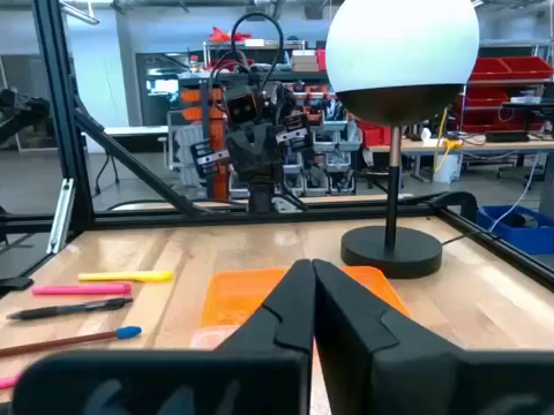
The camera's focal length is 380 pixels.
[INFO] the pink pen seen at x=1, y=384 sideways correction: 259 mm left
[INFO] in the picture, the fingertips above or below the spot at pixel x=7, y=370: above
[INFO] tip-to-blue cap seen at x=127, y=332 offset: 170 mm left, 211 mm down and 235 mm forward
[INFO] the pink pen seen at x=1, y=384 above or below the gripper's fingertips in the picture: below
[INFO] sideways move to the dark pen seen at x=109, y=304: 217 mm left
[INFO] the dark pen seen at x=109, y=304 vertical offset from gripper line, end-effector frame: 218 mm down
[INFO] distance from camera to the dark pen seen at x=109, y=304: 464 mm
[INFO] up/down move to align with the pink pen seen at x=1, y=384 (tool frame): 212 mm down
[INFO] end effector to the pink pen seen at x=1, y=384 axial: 164 mm
